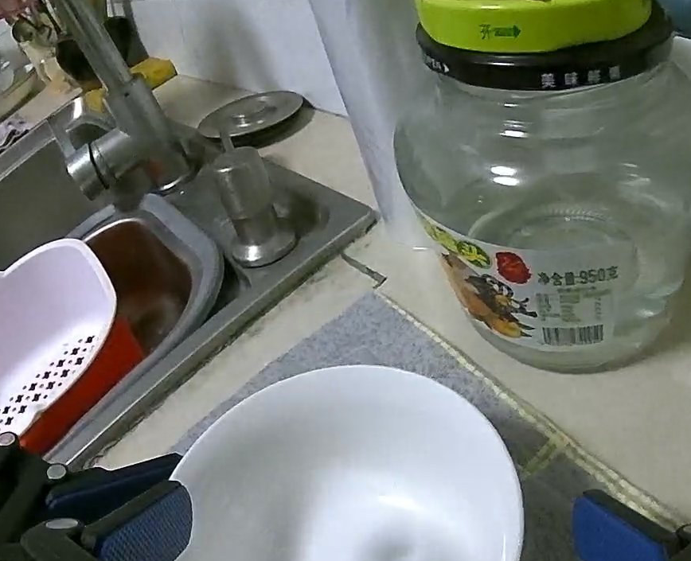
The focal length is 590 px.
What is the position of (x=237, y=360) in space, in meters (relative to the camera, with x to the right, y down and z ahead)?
(-0.052, 0.038, 0.282)

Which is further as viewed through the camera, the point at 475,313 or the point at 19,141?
the point at 19,141

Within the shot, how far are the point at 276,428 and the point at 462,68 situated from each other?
0.406ft

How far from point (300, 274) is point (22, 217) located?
0.594 meters

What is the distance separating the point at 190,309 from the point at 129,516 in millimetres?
230

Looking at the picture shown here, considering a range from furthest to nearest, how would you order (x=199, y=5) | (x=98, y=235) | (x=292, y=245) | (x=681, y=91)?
1. (x=199, y=5)
2. (x=98, y=235)
3. (x=292, y=245)
4. (x=681, y=91)

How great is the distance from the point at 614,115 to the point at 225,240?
0.265 metres

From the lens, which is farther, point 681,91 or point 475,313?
point 475,313

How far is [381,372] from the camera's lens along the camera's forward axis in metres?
0.180

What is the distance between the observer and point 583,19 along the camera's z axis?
0.134m

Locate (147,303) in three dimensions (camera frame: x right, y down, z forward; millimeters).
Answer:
(-127, 13, 368)

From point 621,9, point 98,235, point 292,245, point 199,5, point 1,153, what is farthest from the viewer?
point 1,153

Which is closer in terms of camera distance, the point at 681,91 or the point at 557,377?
the point at 681,91

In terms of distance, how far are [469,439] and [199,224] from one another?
0.284 metres

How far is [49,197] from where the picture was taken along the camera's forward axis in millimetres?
732

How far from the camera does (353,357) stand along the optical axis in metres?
0.259

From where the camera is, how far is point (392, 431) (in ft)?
0.589

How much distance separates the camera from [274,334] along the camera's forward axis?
286mm

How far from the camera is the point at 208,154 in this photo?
45.4 centimetres

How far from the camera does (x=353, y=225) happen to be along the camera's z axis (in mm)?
320

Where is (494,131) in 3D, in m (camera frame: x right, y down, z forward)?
(0.042, -0.044, 0.165)

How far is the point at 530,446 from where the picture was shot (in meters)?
0.202

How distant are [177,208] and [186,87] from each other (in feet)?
0.790
